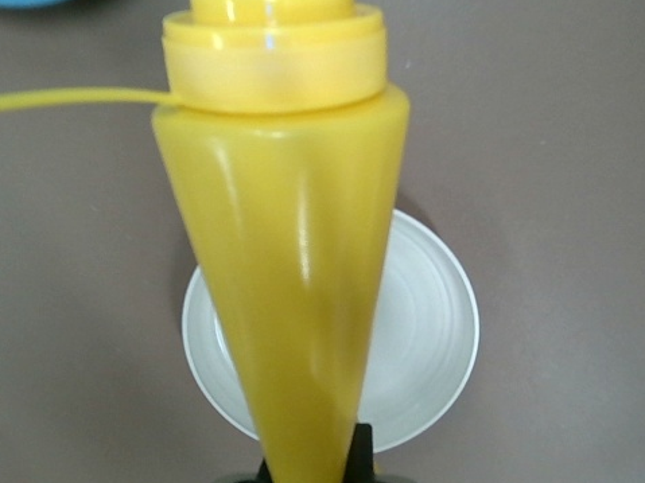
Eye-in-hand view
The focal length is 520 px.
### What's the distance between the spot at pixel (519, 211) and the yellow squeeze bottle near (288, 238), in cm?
About 28.7cm.

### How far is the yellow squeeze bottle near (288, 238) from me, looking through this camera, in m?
About 0.087m.

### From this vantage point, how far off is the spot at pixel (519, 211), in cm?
About 33.9cm.

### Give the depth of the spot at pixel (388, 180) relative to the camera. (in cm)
About 17.3cm.

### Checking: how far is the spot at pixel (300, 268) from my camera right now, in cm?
About 8.9cm.

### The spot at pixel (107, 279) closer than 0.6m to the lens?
Yes.

